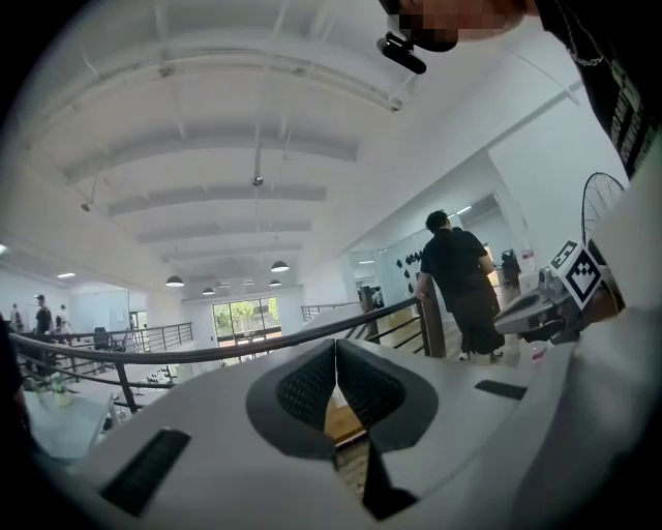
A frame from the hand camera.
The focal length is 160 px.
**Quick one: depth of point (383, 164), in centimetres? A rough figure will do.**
Its depth is about 206 centimetres.

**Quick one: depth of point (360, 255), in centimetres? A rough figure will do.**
Its depth is about 477 centimetres.

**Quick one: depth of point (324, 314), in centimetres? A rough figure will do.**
Its depth is about 266 centimetres.

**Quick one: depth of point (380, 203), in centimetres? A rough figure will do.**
Its depth is about 226 centimetres.

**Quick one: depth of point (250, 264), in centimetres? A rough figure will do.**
Its depth is about 603 centimetres.

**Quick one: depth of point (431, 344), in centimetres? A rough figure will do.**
Its depth is about 151 centimetres.

